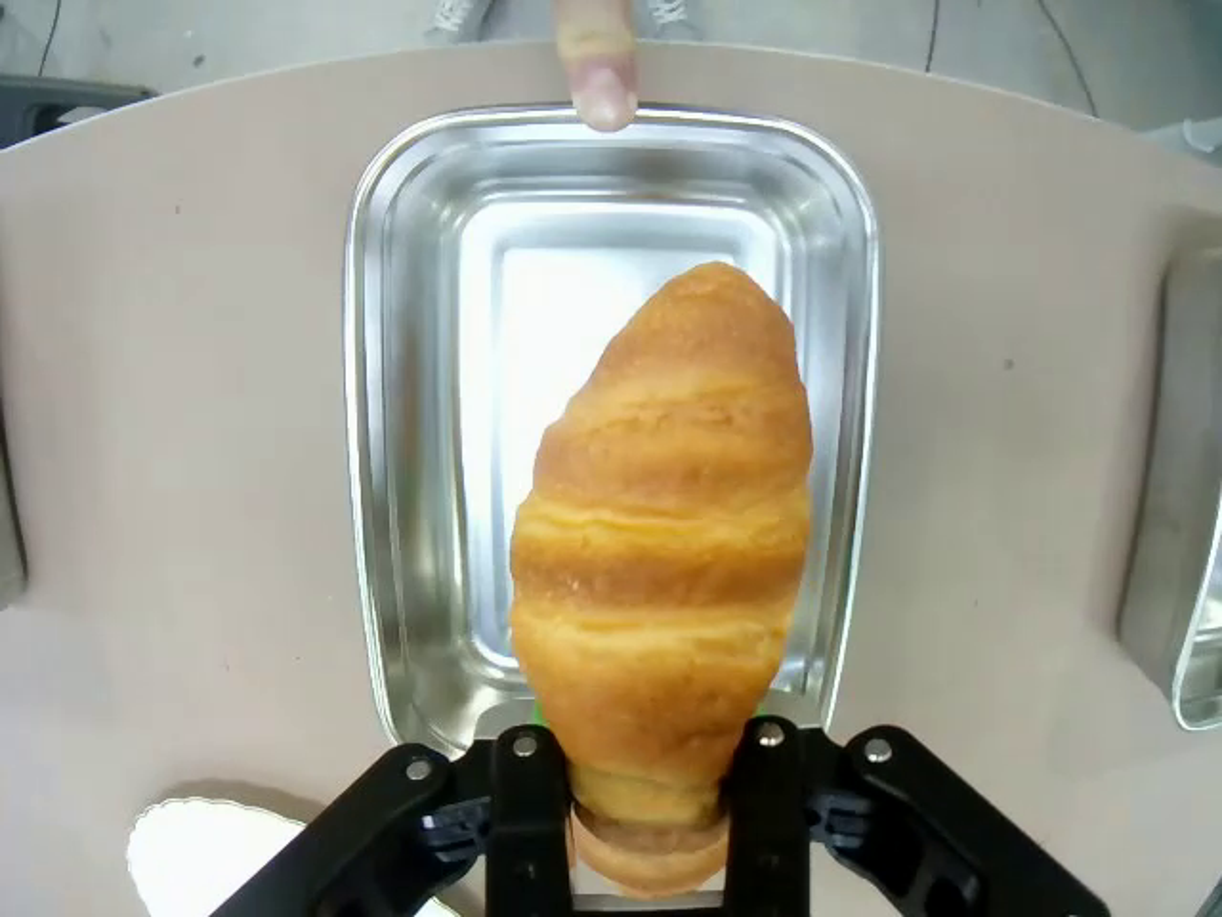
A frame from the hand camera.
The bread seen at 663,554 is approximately 4.9 cm in width.
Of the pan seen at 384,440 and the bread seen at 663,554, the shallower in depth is the bread.
